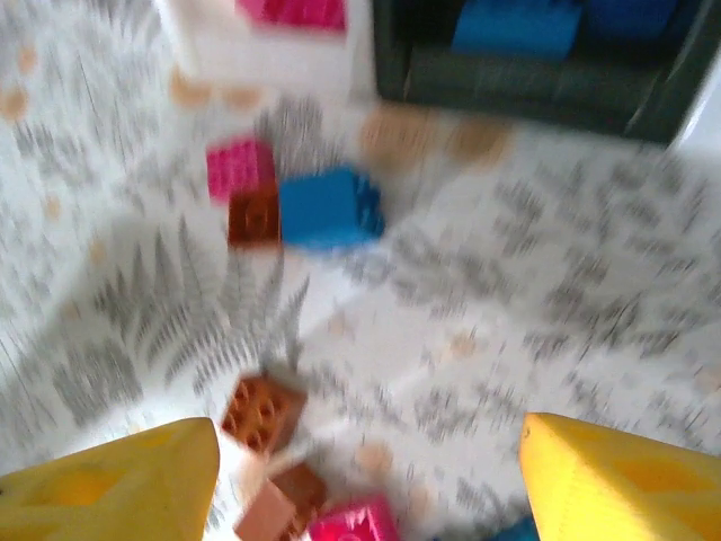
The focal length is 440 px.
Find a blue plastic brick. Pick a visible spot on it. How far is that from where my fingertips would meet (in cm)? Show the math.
Where the fingertips would meet: pixel (369, 437), depth ≈ 9.3 cm
Blue plastic brick: pixel (331, 207), depth ≈ 20.1 cm
Forward = object depth − fingertip depth = 20.1 − 9.3 = 10.8 cm
Right of the fingertips ≈ -1.6 cm
Down from the fingertips ≈ -6.4 cm
Straight-line distance = √(forward² + right² + down²) = √(10.8² + (-1.6)² + (-6.4)²) = 12.7 cm
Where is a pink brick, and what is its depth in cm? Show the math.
Position in the image: (241, 166)
Edges: (208, 178), (272, 157)
Span in the image = √((272 − 208)² + (178 − 157)²) = 67 px
Physical span ≈ 3.7 cm
Depth = focal length × physical span ÷ span in the image = 440 × 3.7 ÷ 67 = 24.3 cm
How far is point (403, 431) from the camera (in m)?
0.208
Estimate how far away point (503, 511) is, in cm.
18.9
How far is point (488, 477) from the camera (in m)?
0.192
